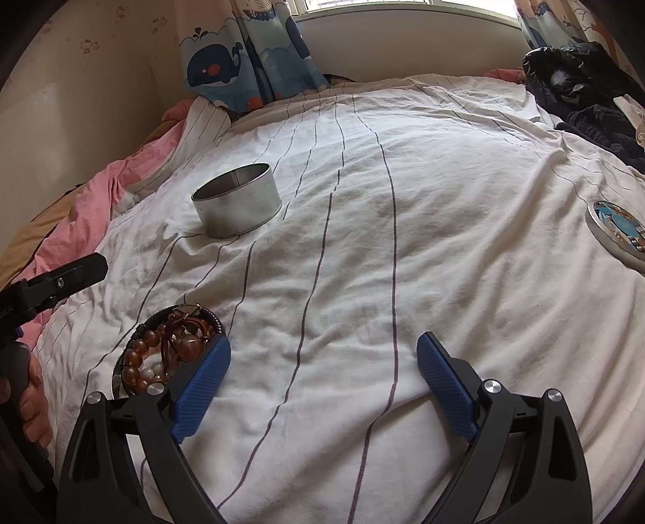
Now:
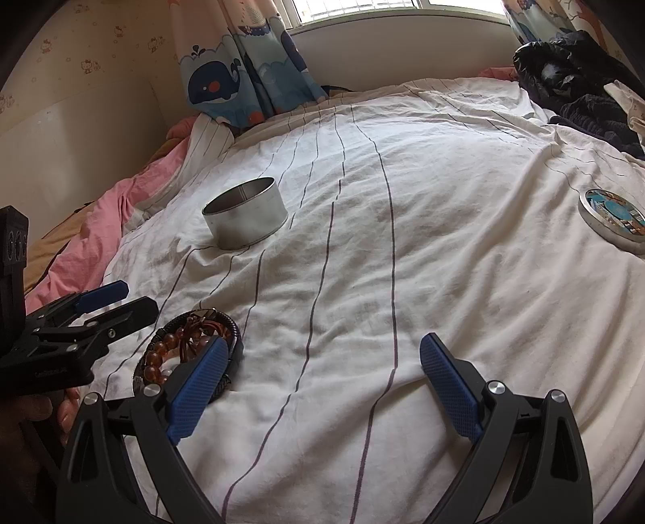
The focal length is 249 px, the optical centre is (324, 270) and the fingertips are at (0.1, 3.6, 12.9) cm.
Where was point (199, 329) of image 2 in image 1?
[182, 326]
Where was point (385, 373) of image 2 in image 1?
[385, 388]
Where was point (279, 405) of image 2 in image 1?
[266, 417]
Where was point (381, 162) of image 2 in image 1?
[383, 154]
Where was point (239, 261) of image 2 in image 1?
[228, 252]
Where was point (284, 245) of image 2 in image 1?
[276, 237]
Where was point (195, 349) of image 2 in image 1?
[177, 348]
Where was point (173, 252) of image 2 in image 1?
[159, 238]
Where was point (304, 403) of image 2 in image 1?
[294, 418]
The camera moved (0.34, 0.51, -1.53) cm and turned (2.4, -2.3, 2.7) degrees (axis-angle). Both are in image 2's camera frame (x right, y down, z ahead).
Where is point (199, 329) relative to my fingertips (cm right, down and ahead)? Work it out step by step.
Match in image 1: (182, 326)
Lens distortion: too large to triangulate
Depth ≈ 15.6 cm
Right of the camera ≈ -8.8 cm
Down from the camera ≈ 4.1 cm
Offset = (right, down, depth) − fingertips = (-8.8, 4.1, 15.6) − (0.1, 3.6, 12.9) = (-8.9, 0.5, 2.7) cm
Between the fingers? no
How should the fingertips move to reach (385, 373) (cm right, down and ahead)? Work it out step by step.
Match in image 1: (385, 388)
Lens distortion: too large to triangulate
Depth ≈ 11.2 cm
Right of the camera ≈ 3.0 cm
Down from the camera ≈ 5.0 cm
Offset = (right, down, depth) − fingertips = (3.0, 5.0, 11.2) − (0.1, 3.6, 12.9) = (2.9, 1.4, -1.7) cm
Between the fingers? maybe
